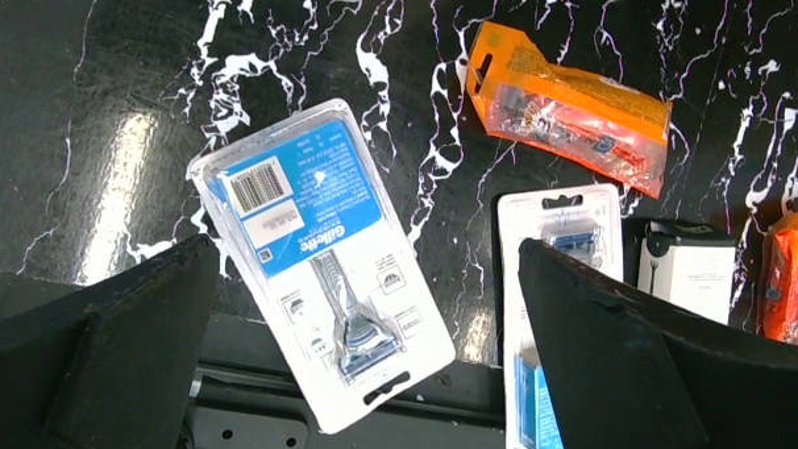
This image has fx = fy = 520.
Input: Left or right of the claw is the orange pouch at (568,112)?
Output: Right, I think.
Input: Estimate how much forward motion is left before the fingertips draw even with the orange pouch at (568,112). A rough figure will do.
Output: 18 centimetres ahead.
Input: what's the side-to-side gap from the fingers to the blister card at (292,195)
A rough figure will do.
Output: It comes to 5 centimetres to the left.
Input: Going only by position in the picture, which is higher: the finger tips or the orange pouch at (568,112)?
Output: In the picture, the orange pouch at (568,112) appears higher than the finger tips.
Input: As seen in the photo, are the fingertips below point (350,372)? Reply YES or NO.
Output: NO.
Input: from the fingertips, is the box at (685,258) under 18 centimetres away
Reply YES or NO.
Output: NO
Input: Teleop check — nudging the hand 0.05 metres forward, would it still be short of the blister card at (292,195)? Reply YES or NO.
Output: YES
